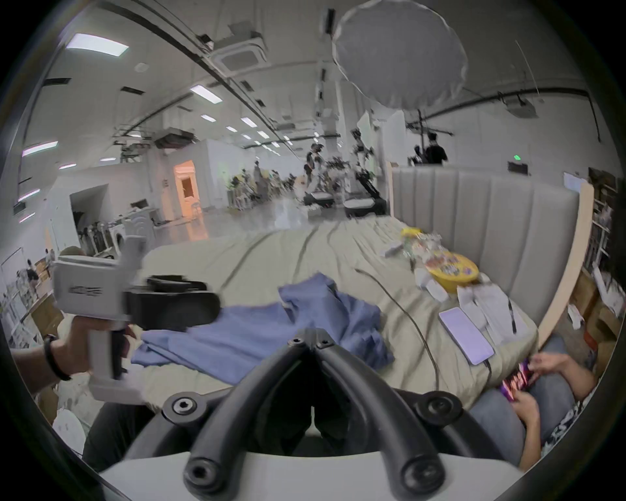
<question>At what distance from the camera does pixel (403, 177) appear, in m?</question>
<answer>approx. 0.945 meters</answer>
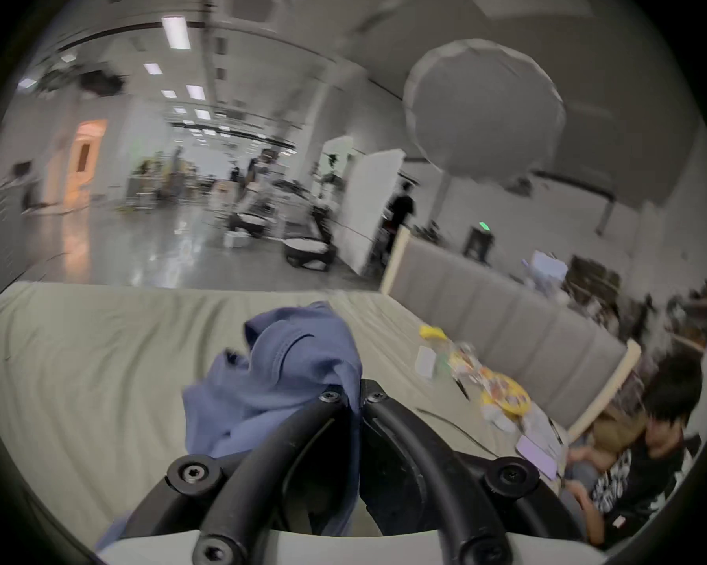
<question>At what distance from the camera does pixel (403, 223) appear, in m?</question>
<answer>approx. 4.105 meters</answer>
